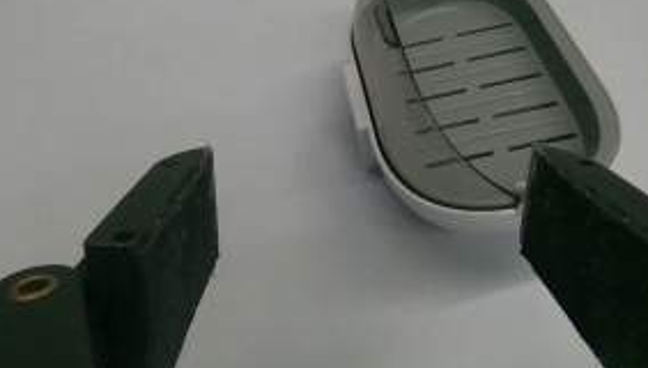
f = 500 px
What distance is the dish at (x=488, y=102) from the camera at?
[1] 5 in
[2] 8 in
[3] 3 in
[2]
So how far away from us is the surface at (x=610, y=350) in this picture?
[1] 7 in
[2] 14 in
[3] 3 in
[3]
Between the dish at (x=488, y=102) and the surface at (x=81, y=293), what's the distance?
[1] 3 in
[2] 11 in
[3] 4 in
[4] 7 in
[4]
